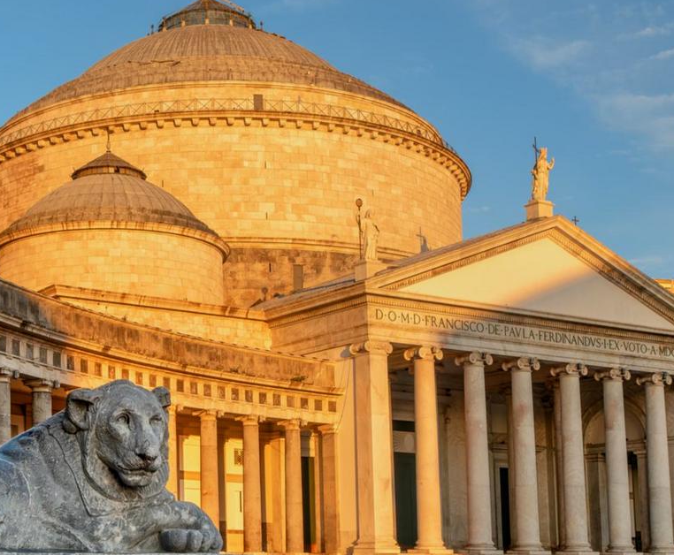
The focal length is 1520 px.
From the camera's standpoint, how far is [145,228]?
48490mm

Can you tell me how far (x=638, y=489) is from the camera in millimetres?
60195

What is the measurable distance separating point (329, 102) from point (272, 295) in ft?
29.7

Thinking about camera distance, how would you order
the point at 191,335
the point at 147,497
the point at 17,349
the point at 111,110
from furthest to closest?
1. the point at 111,110
2. the point at 191,335
3. the point at 17,349
4. the point at 147,497

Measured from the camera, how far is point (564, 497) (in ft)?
166

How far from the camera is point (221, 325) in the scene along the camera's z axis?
156 feet

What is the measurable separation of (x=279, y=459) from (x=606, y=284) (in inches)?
512

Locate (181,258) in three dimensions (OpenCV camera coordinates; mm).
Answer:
(-5042, -618, 49260)

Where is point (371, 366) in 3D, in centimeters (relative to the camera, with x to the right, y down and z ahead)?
(103, 262, 4474)

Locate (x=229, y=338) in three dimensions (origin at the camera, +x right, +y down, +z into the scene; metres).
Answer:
(-3.37, 1.90, 47.57)

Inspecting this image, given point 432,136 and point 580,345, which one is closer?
point 580,345

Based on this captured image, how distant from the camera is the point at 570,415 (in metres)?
50.5

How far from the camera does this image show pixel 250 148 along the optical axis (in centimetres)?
5730

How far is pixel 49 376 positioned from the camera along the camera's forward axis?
1413 inches

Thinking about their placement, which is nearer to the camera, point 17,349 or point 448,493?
point 17,349

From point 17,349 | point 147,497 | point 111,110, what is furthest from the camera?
point 111,110

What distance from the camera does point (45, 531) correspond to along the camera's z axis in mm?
7369

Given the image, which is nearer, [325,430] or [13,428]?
[13,428]

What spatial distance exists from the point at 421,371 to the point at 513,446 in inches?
204

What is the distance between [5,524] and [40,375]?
28762mm

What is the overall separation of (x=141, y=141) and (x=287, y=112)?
18.5 feet

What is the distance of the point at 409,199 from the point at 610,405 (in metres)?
12.7

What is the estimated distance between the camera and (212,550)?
7681 mm
